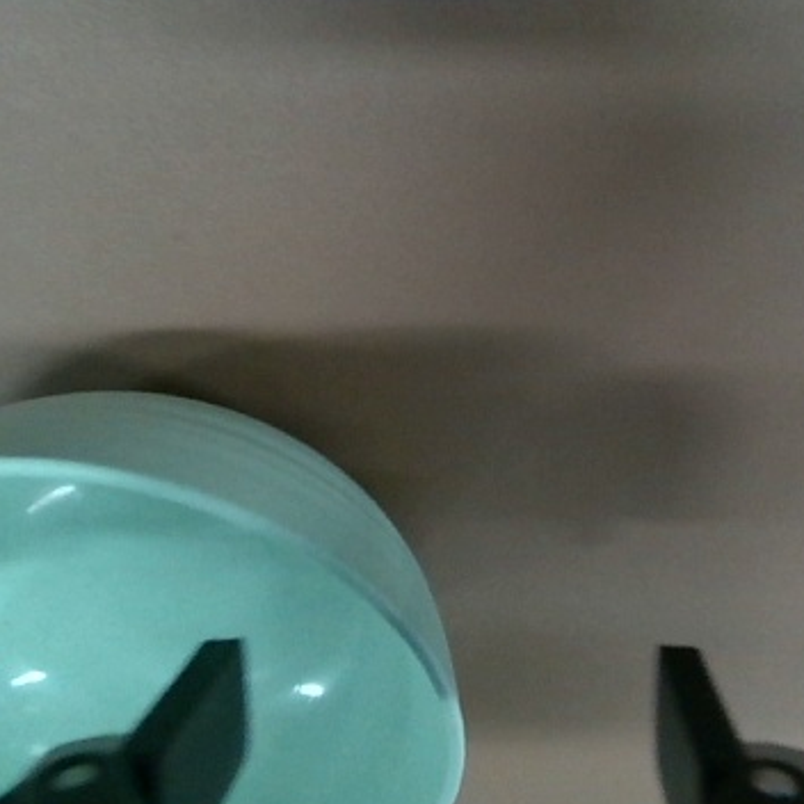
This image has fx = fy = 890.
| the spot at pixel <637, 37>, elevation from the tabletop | 0.0 cm |
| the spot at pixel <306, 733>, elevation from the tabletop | 2.3 cm |
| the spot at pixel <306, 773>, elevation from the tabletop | 3.1 cm |
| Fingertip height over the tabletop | 5.3 cm |
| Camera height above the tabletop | 16.4 cm |
